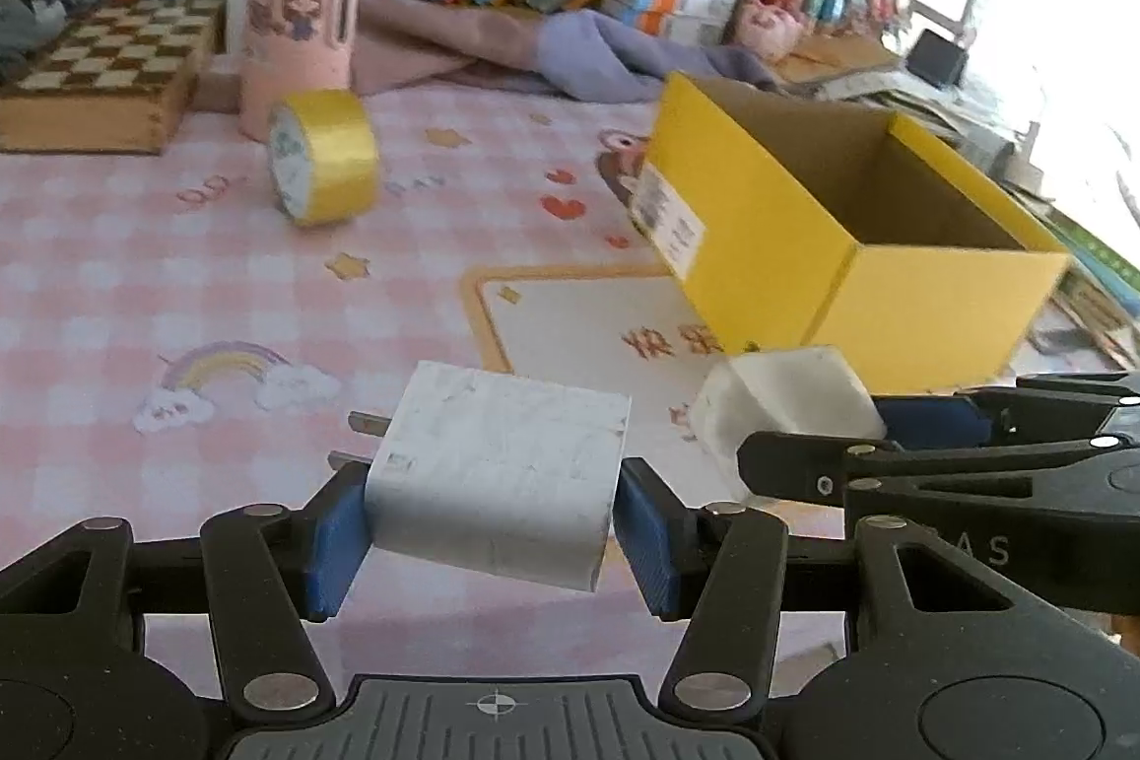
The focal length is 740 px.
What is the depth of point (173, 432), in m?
0.314
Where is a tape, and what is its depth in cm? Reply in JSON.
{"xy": [324, 154], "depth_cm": 41.1}
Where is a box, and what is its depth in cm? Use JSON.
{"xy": [800, 221], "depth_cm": 36.6}
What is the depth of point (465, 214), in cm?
51.0
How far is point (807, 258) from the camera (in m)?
0.360
